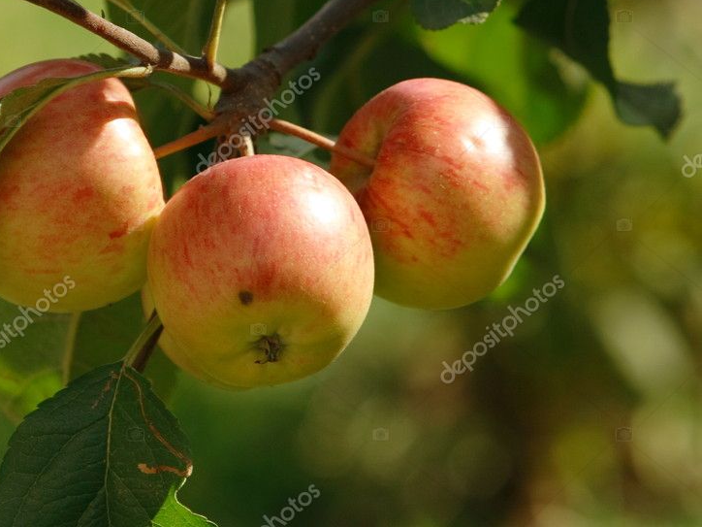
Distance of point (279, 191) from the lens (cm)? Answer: 43.4 cm.
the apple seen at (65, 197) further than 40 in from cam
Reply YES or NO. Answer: NO.
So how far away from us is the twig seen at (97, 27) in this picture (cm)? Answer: 43.8 cm.
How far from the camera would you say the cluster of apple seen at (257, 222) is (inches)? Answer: 17.0 in.
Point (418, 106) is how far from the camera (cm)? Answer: 48.4 cm.
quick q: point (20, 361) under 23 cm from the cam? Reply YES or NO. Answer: NO.
